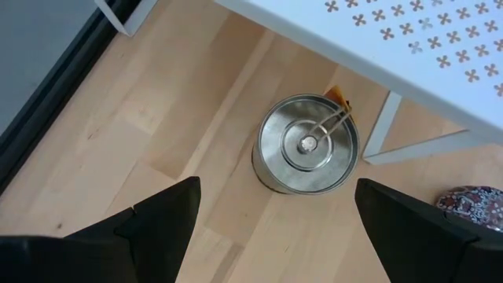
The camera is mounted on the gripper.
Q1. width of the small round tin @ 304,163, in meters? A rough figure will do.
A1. 0.08 meters

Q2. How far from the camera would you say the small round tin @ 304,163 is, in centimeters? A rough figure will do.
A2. 19 centimeters

